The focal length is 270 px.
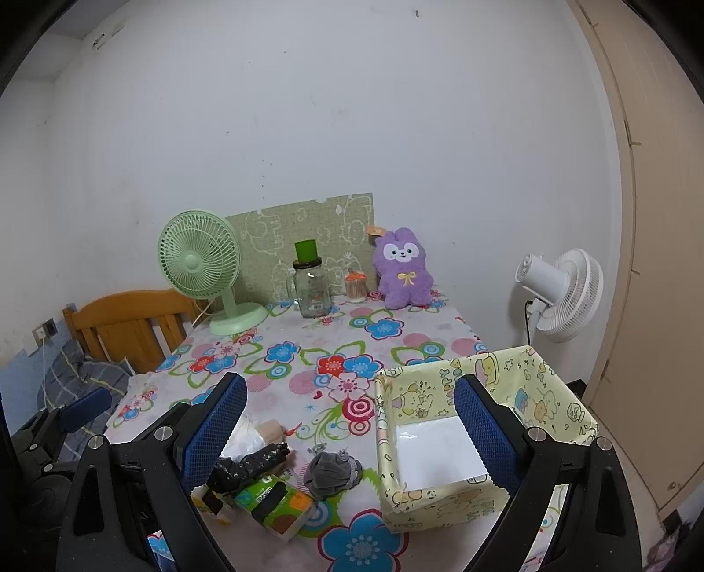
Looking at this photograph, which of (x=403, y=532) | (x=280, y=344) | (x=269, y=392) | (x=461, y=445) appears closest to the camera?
(x=403, y=532)

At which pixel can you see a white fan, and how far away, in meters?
[558,299], 0.606 meters

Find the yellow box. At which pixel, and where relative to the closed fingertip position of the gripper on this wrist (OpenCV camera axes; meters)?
(440,507), offset (0.065, 0.114, 0.017)

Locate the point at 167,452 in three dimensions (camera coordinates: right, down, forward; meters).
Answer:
(-0.053, 0.044, 0.056)

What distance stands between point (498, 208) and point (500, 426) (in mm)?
822

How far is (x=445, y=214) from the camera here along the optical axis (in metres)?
0.723

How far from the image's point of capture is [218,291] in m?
0.596

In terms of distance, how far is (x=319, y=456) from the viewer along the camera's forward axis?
9.27 inches

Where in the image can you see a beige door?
[650, 264]

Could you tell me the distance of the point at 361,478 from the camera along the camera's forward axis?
260mm

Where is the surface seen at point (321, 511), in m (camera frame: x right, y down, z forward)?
(-0.029, 0.222, 0.222)

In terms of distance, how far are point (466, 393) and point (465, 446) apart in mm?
228

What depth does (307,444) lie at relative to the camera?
31.5 centimetres

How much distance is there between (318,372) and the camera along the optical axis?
466 millimetres

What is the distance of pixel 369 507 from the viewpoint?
221 mm

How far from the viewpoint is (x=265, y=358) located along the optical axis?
1.731 ft

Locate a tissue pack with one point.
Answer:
(275, 506)

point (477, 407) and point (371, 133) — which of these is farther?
point (371, 133)

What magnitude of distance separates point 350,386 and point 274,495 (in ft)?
0.725

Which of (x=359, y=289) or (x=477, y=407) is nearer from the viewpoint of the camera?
(x=477, y=407)

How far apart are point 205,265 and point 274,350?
24.6 cm
